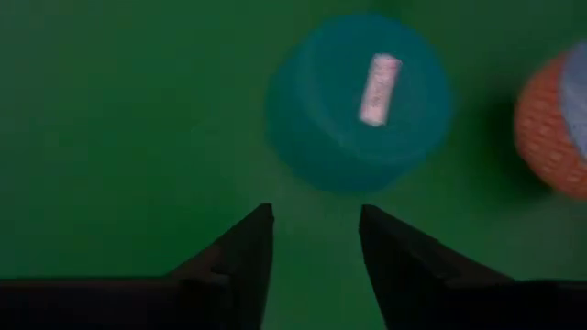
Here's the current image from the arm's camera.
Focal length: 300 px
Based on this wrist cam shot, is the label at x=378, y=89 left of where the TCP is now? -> no
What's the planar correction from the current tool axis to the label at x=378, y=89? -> right: 3.8 centimeters; up: 4.0 centimeters
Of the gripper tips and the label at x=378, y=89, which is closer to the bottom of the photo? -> the gripper tips
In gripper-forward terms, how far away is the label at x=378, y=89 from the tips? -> 8.1 centimeters
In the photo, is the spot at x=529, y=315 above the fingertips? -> no
